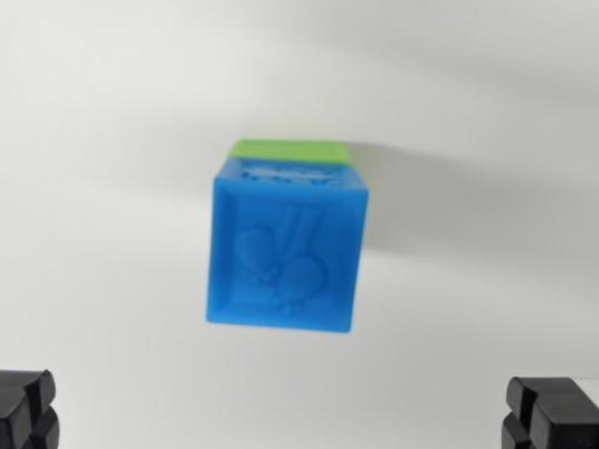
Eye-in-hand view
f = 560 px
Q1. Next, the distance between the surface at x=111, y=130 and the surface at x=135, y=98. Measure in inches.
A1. 0.8 in

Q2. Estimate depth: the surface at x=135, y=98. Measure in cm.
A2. 28.7 cm

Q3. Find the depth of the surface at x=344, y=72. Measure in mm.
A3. 284 mm

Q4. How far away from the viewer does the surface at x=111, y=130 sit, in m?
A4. 0.291 m

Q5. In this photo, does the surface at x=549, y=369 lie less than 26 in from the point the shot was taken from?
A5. yes

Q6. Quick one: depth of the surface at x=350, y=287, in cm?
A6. 20.2 cm

